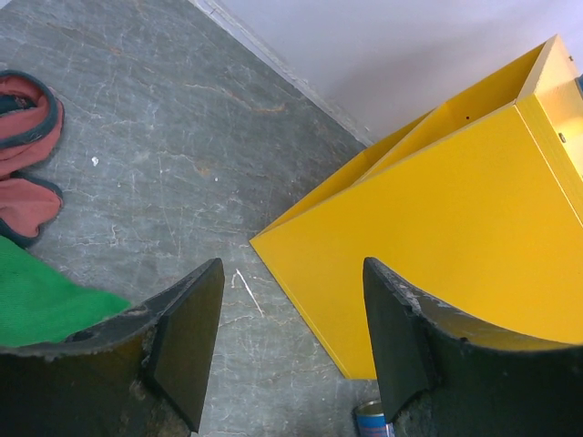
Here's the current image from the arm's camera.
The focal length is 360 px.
the yellow cabinet at (437, 218) depth ... 30.3 centimetres
the spot at (416, 25) depth (from camera) ... 52.9 centimetres
closer to viewer the spot at (148, 141) vs the spot at (456, 363) ... the spot at (456, 363)
straight-line distance the yellow cabinet at (437, 218) to the spot at (112, 326) ... 27.7 centimetres
camera-to-spot at (112, 326) distance ... 7.9 centimetres
line length the spot at (401, 372) to the spot at (416, 25) ... 56.7 centimetres
depth at the spot at (184, 376) ... 9.4 centimetres
